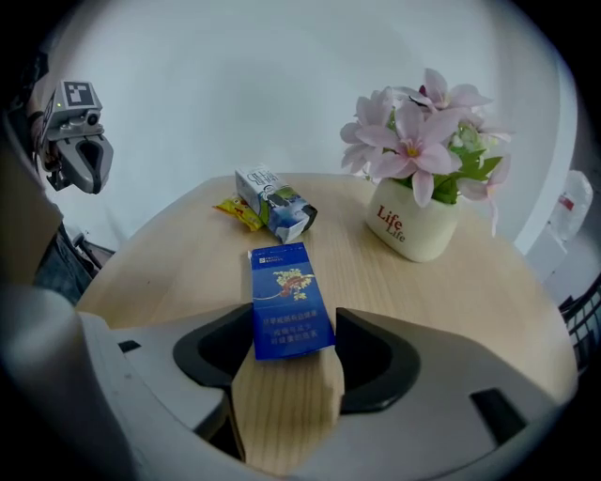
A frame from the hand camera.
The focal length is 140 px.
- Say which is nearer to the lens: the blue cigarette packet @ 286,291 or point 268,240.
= blue cigarette packet @ 286,291
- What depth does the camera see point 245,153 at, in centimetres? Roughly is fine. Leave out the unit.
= 42
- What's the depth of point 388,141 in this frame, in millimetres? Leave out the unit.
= 78
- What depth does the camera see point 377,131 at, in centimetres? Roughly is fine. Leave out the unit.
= 8
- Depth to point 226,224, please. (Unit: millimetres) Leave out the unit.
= 218
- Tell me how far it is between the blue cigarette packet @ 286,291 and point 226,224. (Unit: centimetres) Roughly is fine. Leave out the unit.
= 17
